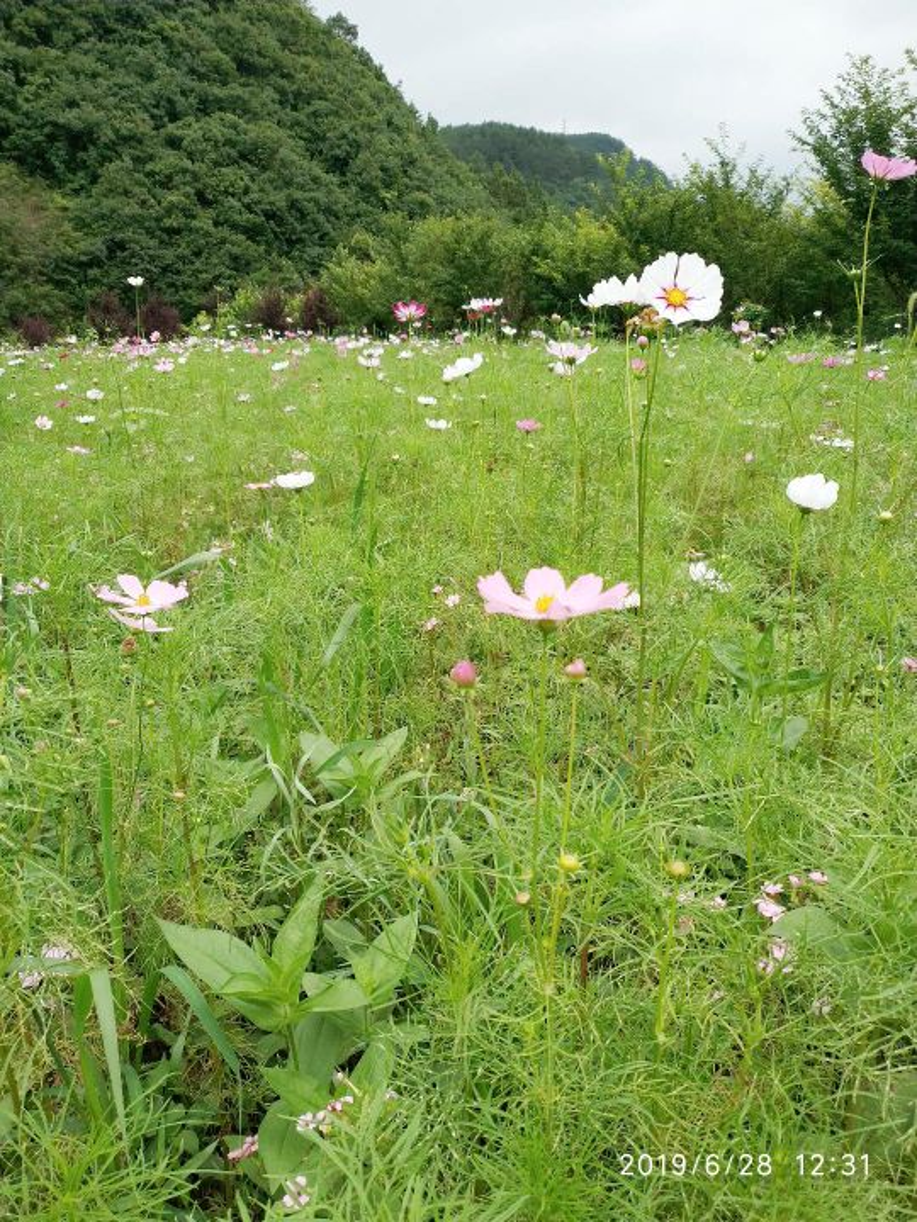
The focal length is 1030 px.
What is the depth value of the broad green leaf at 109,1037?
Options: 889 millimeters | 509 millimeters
509 millimeters
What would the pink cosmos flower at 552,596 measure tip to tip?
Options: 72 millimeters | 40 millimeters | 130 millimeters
72 millimeters
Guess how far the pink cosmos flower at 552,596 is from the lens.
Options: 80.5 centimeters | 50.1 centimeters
50.1 centimeters
